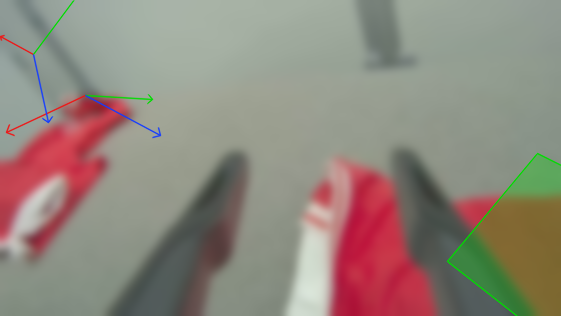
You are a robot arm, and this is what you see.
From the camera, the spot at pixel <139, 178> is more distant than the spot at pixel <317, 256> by 8.0 in.
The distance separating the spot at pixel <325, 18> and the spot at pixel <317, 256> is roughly 24.5 in.
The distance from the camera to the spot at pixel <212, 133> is 17.5 in.
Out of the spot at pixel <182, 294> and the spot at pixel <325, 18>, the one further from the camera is the spot at pixel <325, 18>.
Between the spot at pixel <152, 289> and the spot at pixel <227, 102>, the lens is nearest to the spot at pixel <152, 289>.
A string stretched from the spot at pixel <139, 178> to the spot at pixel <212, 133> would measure 3.8 in.
